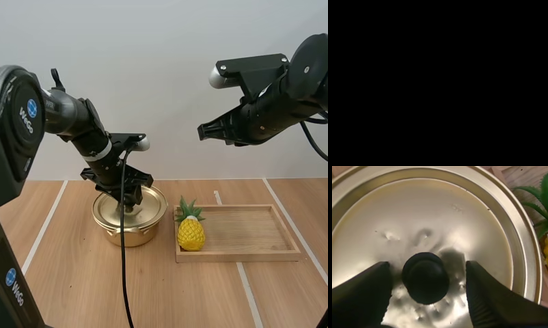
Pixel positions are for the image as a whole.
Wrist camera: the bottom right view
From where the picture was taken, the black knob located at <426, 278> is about 11 cm away.
